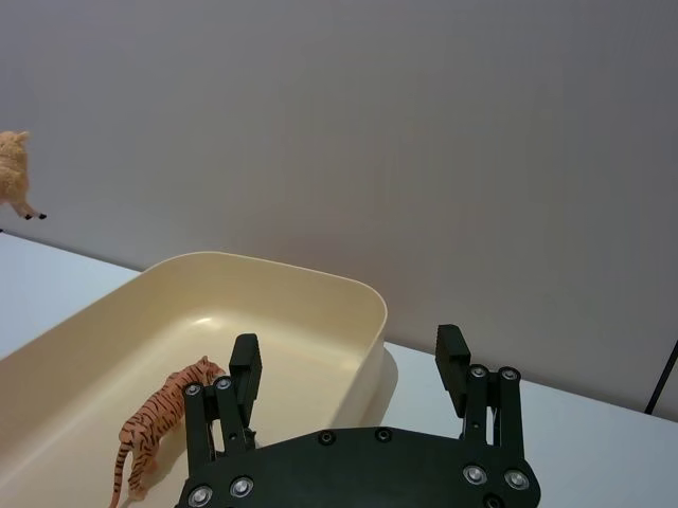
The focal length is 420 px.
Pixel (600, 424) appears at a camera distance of 32.5 centimeters.
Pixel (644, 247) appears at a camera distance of 28.1 centimeters.
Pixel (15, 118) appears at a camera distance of 50.9 centimeters.
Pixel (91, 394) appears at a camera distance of 36.4 centimeters.
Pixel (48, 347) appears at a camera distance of 33.2 centimeters.
